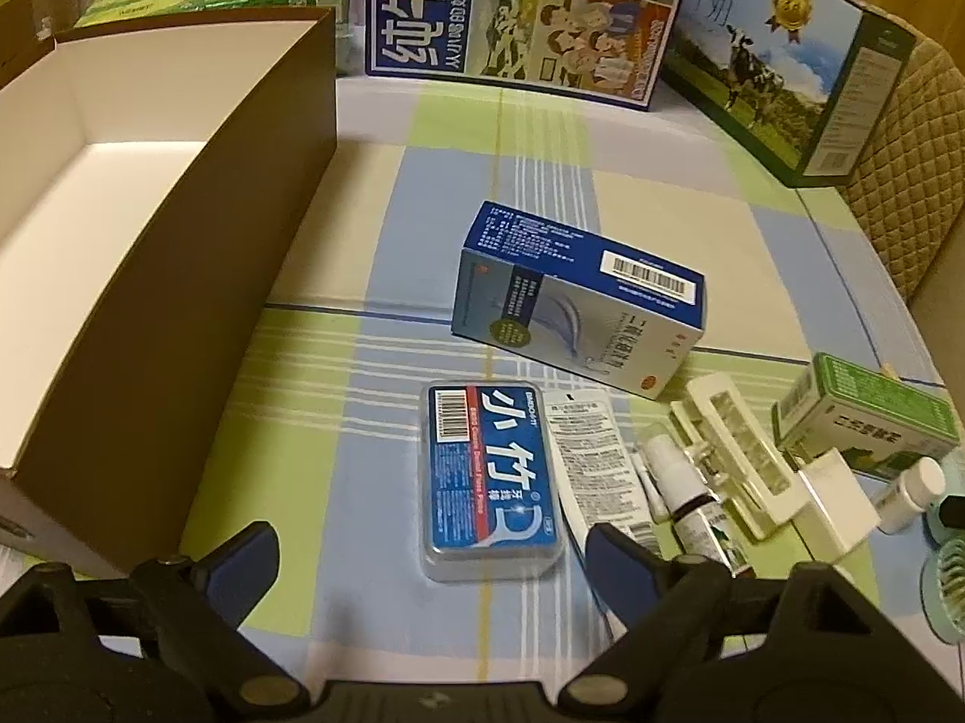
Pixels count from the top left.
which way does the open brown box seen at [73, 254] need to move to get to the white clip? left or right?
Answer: right
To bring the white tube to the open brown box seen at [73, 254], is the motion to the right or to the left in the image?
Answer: left
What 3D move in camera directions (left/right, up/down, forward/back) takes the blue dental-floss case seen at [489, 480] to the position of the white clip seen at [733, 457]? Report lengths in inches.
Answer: right by 4.7, up by 0.1, forward by 1.0
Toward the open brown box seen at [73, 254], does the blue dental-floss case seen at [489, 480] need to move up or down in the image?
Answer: up
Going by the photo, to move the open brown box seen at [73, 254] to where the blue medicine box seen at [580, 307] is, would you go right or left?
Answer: right
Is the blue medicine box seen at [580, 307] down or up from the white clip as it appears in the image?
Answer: up
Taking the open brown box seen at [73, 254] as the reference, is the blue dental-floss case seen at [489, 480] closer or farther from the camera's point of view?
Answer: closer
